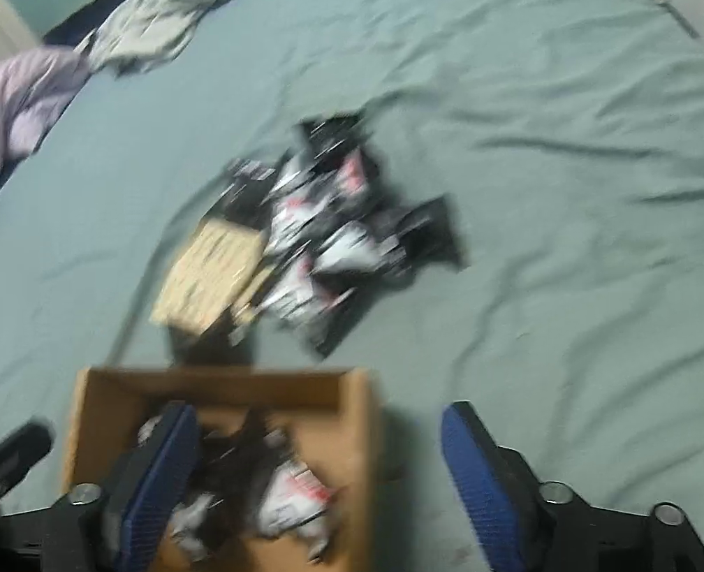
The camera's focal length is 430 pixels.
the point at (9, 239) vs the point at (425, 255), which is further away
point at (9, 239)

Could you tell me how far apart the point at (9, 239) and the point at (385, 485) really are (cm)? Digits only.
59.5

What's the z-distance of the point at (47, 35) from the camera (cm)? Digits only.
134.7

Where along the depth axis is the point at (385, 485), counting from the camera (cm)? Digits only.
23.2

Please tell me whether the point at (190, 363) or the point at (221, 441) is farther from the camera.
point at (190, 363)

Tell me how far into the scene the point at (498, 499) sits, measured from the camera. (in cm) Digits only.
7.6

